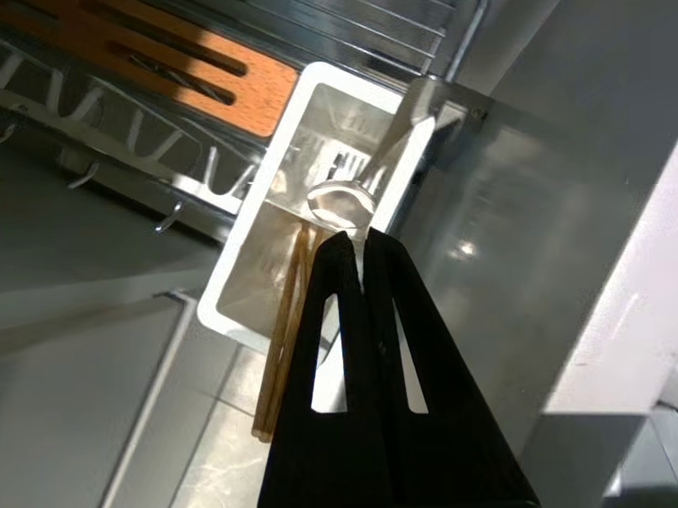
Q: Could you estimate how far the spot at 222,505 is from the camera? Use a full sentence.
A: The spot at 222,505 sits 92.6 cm from the camera.
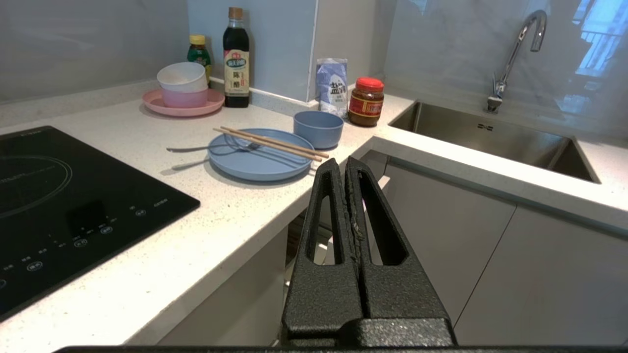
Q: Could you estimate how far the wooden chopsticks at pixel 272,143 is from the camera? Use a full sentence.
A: The wooden chopsticks at pixel 272,143 sits 63.5 cm from the camera.
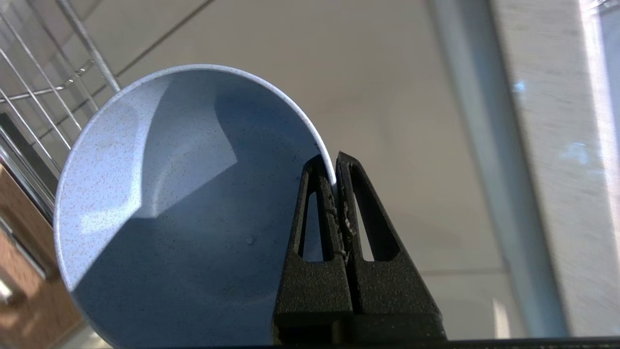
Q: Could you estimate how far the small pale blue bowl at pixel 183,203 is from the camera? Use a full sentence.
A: The small pale blue bowl at pixel 183,203 sits 17.7 cm from the camera.
